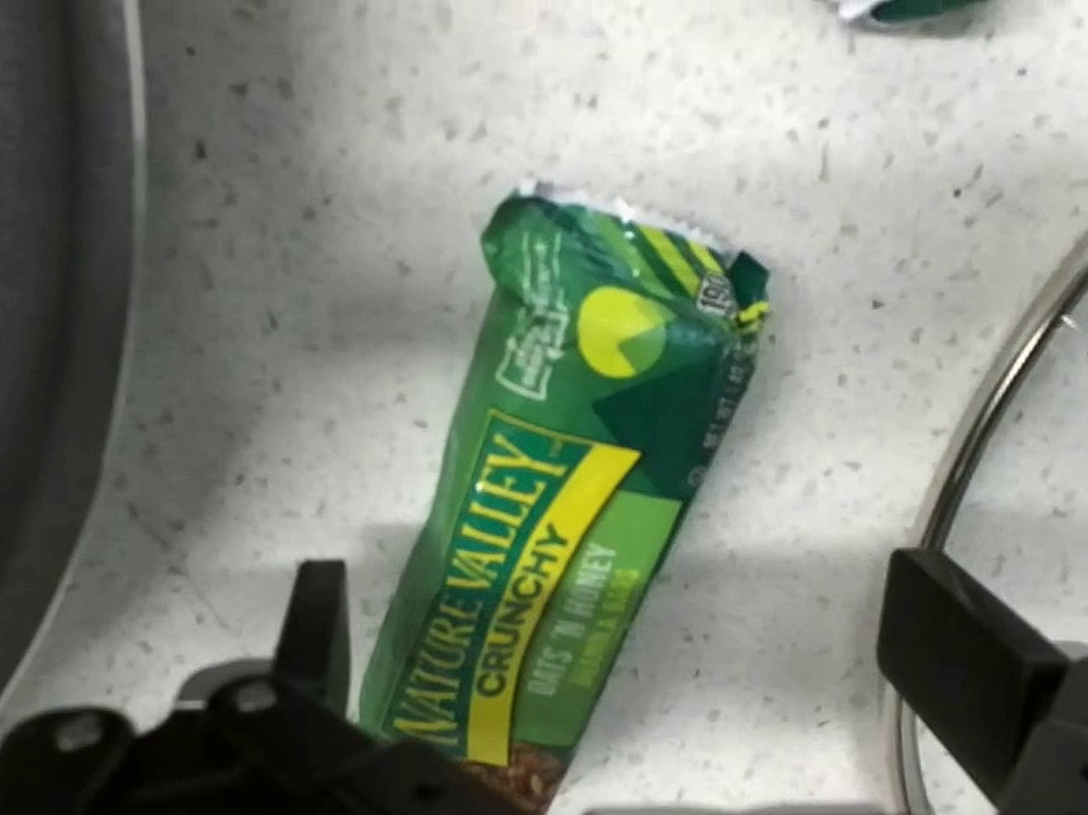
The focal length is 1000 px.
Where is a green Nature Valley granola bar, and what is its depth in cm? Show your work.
Location: (611, 371)
Opposite edges: (442, 472), (673, 534)
Span in the image = √((673 − 442)² + (534 − 472)²) = 239 px
Physical span ≈ 3.9 cm
Distance = focal length × physical span / span in the image = 1000 × 3.9 / 239 = 16.3 cm
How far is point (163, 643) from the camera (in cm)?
19.5
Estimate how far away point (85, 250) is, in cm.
10.4
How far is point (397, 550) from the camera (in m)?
0.189
